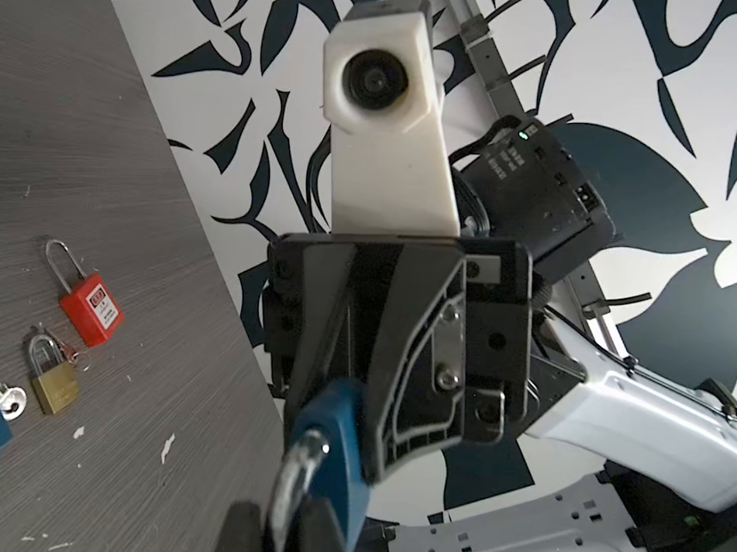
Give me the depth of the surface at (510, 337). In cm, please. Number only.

19.9

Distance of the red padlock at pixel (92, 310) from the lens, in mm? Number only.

394

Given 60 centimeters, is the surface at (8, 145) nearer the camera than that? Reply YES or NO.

YES

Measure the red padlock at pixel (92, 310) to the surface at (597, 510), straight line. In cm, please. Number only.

43.0

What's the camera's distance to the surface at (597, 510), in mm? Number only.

463

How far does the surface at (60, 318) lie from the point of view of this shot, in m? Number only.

0.383

